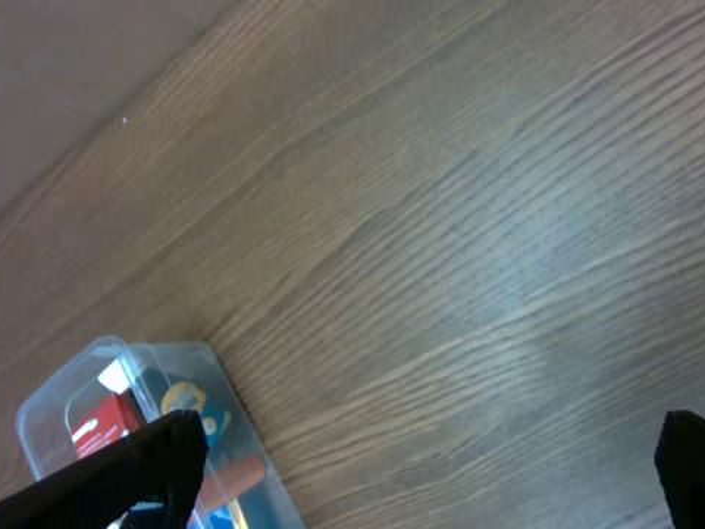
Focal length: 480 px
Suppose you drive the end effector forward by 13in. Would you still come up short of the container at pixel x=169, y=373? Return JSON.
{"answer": false}
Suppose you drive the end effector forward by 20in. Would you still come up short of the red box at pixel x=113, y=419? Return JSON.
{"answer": false}
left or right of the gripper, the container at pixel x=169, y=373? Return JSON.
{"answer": "left"}
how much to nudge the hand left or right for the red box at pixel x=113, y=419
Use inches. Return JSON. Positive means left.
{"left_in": 10.1}
